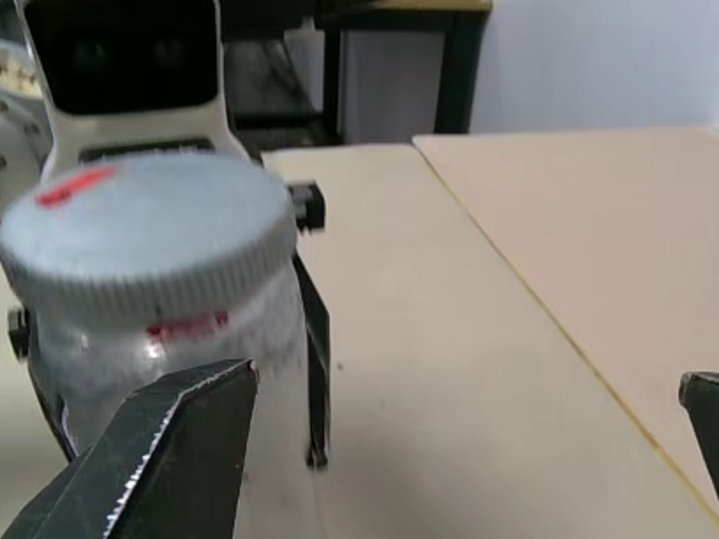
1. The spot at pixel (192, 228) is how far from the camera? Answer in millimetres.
123 millimetres
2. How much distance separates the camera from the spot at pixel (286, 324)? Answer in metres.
0.136 metres
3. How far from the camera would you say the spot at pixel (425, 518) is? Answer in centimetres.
32.3 centimetres
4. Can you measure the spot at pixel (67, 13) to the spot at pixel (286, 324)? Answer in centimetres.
8.4 centimetres
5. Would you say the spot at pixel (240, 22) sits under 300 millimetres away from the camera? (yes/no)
yes
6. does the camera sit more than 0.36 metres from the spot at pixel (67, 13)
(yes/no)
no
